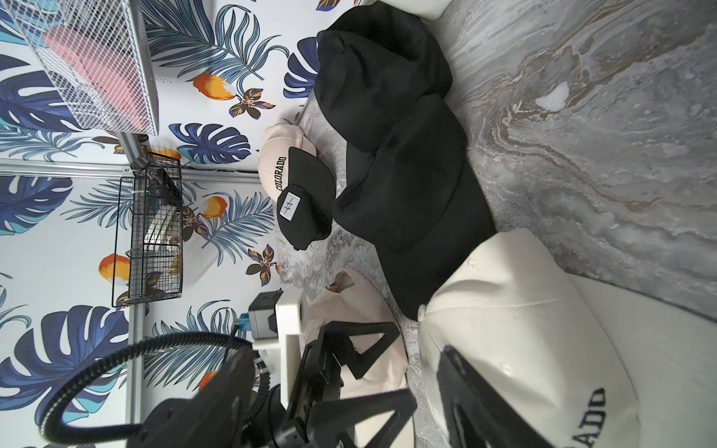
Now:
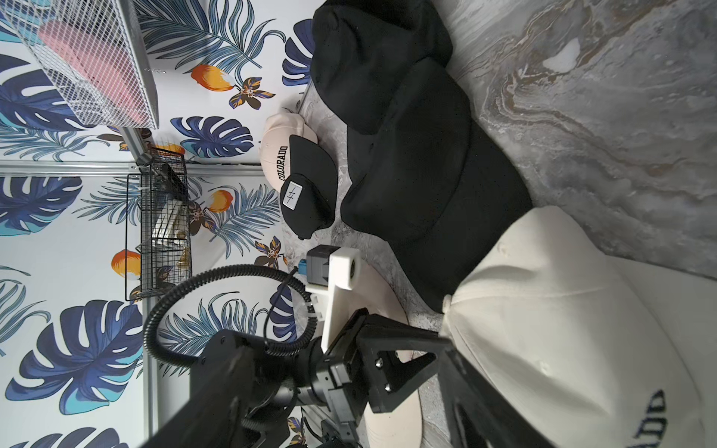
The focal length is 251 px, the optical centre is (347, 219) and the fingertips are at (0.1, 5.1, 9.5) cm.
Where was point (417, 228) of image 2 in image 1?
[403, 245]
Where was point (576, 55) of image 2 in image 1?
[565, 96]
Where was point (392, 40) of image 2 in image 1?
[396, 68]
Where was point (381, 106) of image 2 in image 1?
[382, 128]
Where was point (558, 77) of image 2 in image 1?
[549, 115]
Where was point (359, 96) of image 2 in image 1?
[362, 117]
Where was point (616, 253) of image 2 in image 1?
[600, 280]
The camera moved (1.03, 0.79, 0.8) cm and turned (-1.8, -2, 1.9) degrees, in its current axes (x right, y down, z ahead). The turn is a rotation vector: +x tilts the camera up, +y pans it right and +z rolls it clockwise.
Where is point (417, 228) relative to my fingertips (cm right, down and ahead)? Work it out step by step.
Same point in image 1: (403, 245)
Lens distortion: small
With the camera's turn undone = (403, 245) rotated by (1.8, 2, -1.9) degrees = (413, 235)
Parallax in y = 235 - 228 = 7 px, too small to triangulate
Depth by eye ≈ 29.3 cm
Right of the camera = (x - centre x) × depth / focal length = (417 - 347) × 29.3 / 251 = 8.2 cm
Down from the camera = (y - centre y) × depth / focal length = (228 - 219) × 29.3 / 251 = 1.1 cm
Offset = (right, down, depth) - fingertips = (8.2, 1.1, 29.3) - (0.1, 5.1, 9.5) = (8.1, -4.0, 19.8) cm
If I closed now, would that point be between the fingertips? no
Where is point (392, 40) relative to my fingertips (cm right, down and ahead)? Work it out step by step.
Same point in image 1: (396, 68)
Lens distortion: small
With the camera's turn undone = (396, 68) rotated by (1.8, 2, -1.9) degrees = (401, 54)
Parallax in y = 54 - 40 = 14 px
Pixels from centre = 54 - 219 = -165 px
Depth = (focal length × move down - pixels from centre × move ahead) / parallax = (251 × 0.79 - (-165) × 0.8) / 14 = (198.29 - (-132)) / 14 = 330.29 / 14 = 23.6 cm
Right of the camera ≈ 4.3 cm
Down from the camera ≈ -15.7 cm
Offset = (right, down, depth) - fingertips = (4.3, -15.7, 23.6) - (0.1, 5.1, 9.5) = (4.2, -20.8, 14.1) cm
If I closed now, would that point be between the fingertips? no
